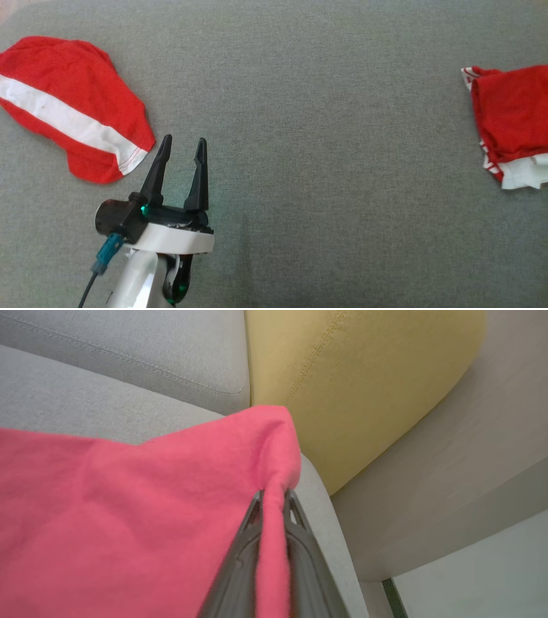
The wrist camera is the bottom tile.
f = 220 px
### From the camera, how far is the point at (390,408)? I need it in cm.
43.3 centimeters

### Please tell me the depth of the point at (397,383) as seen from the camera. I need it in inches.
15.6 inches

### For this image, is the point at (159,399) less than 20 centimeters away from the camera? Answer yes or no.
no

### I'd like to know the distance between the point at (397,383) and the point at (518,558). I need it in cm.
48.5 centimeters

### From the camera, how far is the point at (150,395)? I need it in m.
0.280 meters

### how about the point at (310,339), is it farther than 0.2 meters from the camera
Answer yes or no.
yes

